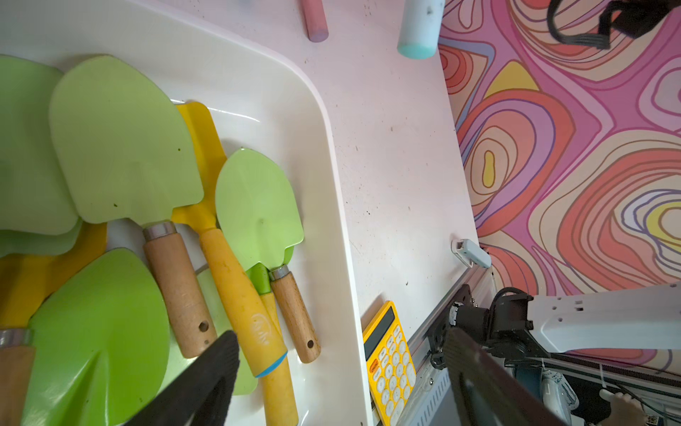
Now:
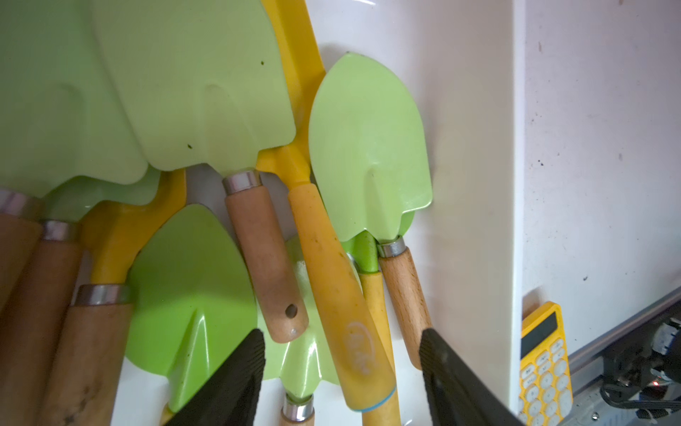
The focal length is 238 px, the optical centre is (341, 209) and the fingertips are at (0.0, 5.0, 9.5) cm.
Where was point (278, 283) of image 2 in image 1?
[192, 304]
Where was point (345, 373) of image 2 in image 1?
[251, 350]
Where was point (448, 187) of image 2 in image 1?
[312, 228]
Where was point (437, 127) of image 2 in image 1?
[301, 191]
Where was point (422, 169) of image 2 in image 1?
[295, 218]
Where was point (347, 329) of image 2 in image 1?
[252, 319]
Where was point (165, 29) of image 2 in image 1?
[105, 126]
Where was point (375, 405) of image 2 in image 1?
[272, 366]
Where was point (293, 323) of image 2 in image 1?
[205, 335]
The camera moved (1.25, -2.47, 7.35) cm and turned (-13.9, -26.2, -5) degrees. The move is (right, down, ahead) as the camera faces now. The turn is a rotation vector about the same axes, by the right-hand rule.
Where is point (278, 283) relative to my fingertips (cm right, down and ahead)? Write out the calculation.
In image 1: (192, 304)
Lens distortion: small
Without the rotation = (192, 304) rotated by (13.9, 26.2, 5) degrees = (317, 226)
Disparity in y = 226 - 283 = -57 px
Pixels from centre = 226 - 209 = 17 px
Depth = (focal length × move down - pixels from centre × move ahead) / disparity = (238 × (-2.47) - 17 × 7.35) / (-57) = (-587.86 - 124.95) / (-57) = -712.81 / (-57) = 12.5 cm
Right of the camera ≈ -3.3 cm
Down from the camera ≈ 3.6 cm
Offset = (right, down, depth) - fingertips = (-3.3, 3.6, 12.5) - (0.0, 5.0, 9.5) = (-3.3, -1.4, 3.0) cm
Would closing now pinch that exact spot? no
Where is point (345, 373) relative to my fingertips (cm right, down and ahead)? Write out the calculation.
In image 1: (251, 350)
Lens distortion: small
Without the rotation = (251, 350) rotated by (13.9, 26.2, 5) degrees = (359, 271)
Disparity in y = 271 - 373 = -102 px
Pixels from centre = 271 - 209 = 62 px
Depth = (focal length × move down - pixels from centre × move ahead) / disparity = (238 × (-2.47) - 62 × 7.35) / (-102) = (-587.86 - 455.7) / (-102) = -1043.56 / (-102) = 10.2 cm
Right of the camera ≈ 0.2 cm
Down from the camera ≈ 6.6 cm
Offset = (right, down, depth) - fingertips = (0.2, 6.6, 10.2) - (0.0, 5.0, 9.5) = (0.2, 1.6, 0.7) cm
Would closing now pinch that exact spot? maybe
